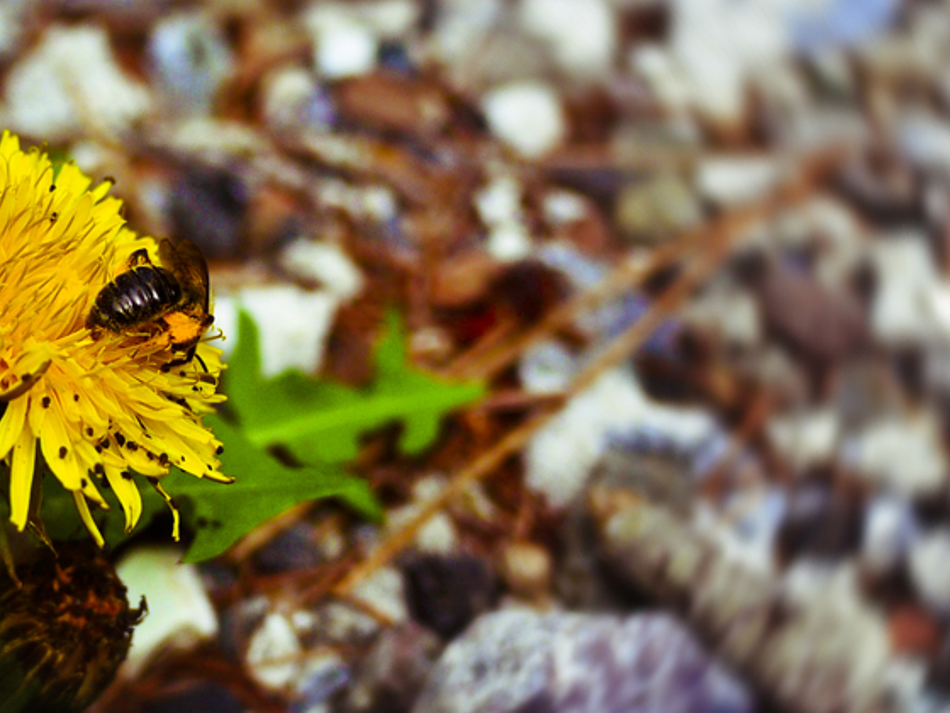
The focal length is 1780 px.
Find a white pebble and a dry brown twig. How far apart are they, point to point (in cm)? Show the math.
White pebble: pixel (604, 428), depth ≈ 18.6 cm
Dry brown twig: pixel (609, 353), depth ≈ 19.0 cm
Offset in the image plane ≈ 0.8 cm
Depth offset = 19.0 - 18.6 = 0.4 cm
Straight-line distance = √(offset in the image plane² + depth offset²) = √(0.8² + 0.4²) = 0.9 cm
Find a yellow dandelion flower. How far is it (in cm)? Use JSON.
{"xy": [14, 314], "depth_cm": 13.3}
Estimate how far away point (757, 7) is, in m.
0.21
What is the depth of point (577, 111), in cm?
20.4
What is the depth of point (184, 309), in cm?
13.7
